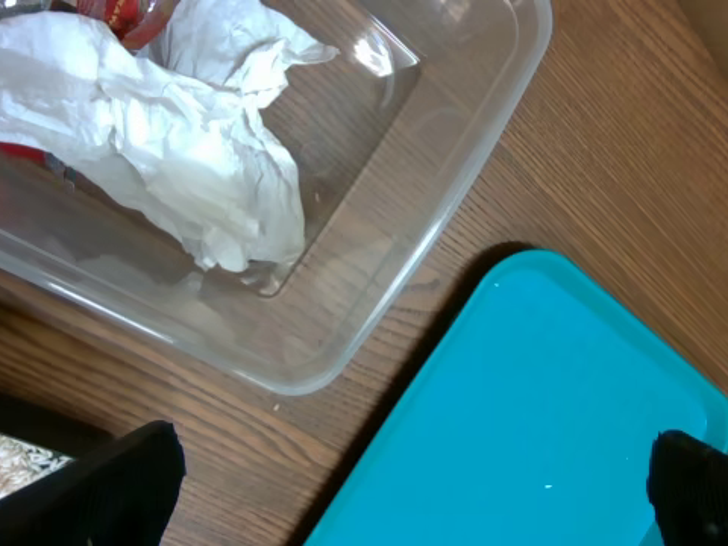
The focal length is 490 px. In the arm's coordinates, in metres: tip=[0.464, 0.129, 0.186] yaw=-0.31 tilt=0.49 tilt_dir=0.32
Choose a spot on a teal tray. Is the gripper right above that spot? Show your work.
Teal tray: at (504, 461)
Going straight down, the gripper lands at: (276, 279)
Error right in the image: about 0.150 m
Error up in the image: about -0.141 m
Image right, in the arm's axes = (cos(yaw), sin(yaw)) = (cos(-0.31), sin(-0.31)) = (0.952, -0.305)
Image up, in the arm's axes = (-sin(yaw), cos(yaw)) = (0.305, 0.952)
Move = error right * image right + error up * image up = 0.150 * (0.952, -0.305) + (-0.141) * (0.305, 0.952) = (0.100, -0.180) m
Goal = tip + move = (0.464, 0.129) + (0.100, -0.180) = (0.564, -0.051) m
Length of the move = sqrt(0.100^2 + (-0.180)^2) = 0.206 m
Lined up (within 0.02 m)? 0.206 >= 0.02, so no
